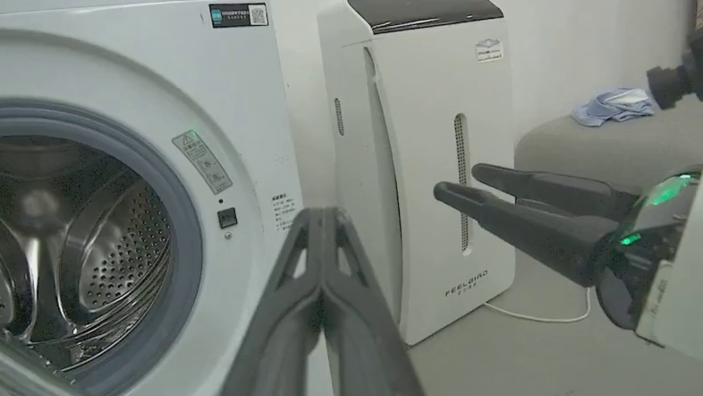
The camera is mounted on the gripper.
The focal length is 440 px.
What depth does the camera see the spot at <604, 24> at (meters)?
1.731 m.
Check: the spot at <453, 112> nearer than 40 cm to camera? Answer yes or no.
No.
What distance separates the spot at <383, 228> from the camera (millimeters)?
938 mm.
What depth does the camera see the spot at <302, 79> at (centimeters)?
110.1 cm.
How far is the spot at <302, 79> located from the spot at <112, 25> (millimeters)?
717 mm.
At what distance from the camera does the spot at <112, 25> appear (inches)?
15.9 in.
